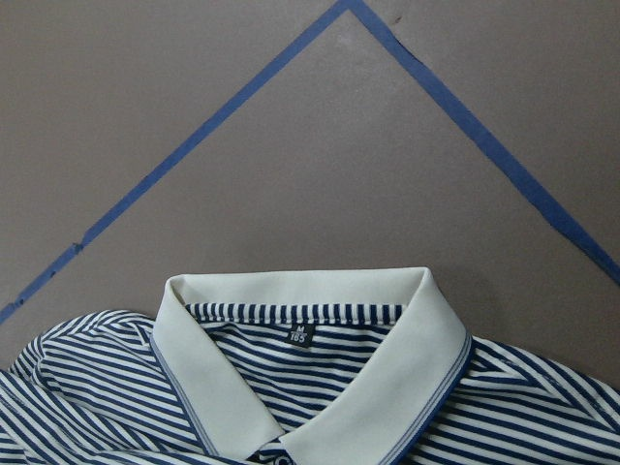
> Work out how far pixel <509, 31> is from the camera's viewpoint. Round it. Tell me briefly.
The camera is separated from pixel <509, 31> by 10 inches.
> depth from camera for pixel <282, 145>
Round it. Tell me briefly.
The distance between the lens and pixel <282, 145> is 12 inches.
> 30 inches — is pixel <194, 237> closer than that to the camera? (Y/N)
Y
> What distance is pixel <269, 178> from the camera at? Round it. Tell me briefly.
Seen from the camera, pixel <269, 178> lies at a depth of 12 inches.
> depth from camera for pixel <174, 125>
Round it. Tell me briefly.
From the viewpoint of this photo, pixel <174, 125> is 13 inches away.
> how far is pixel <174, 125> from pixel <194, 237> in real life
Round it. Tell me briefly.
Measured in 3D, the distance from pixel <194, 237> to pixel <174, 125> is 3 inches.
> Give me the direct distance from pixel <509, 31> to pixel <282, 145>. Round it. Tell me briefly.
The vector from pixel <509, 31> to pixel <282, 145> has a length of 6 inches.
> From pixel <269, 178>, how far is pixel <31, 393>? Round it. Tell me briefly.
Pixel <31, 393> lies at a distance from pixel <269, 178> of about 9 inches.
